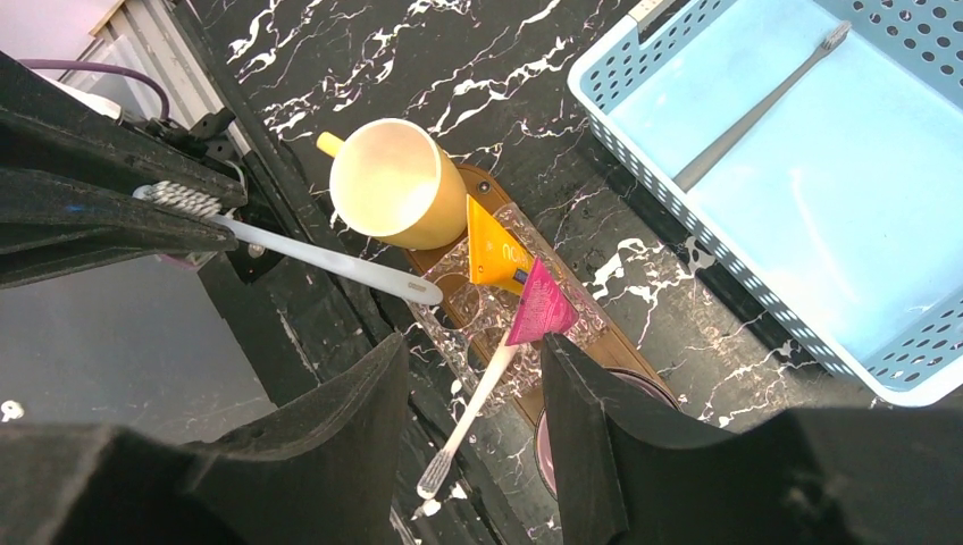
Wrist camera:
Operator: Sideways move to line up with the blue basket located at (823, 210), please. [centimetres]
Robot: 26.4 cm right
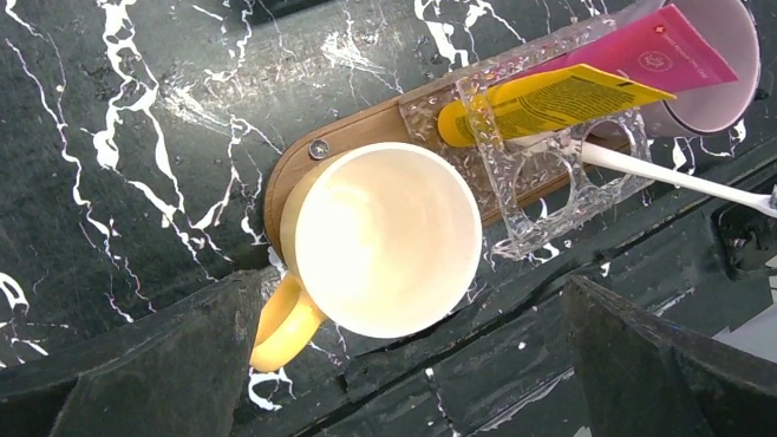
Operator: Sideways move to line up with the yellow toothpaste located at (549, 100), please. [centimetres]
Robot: 5.8 cm right
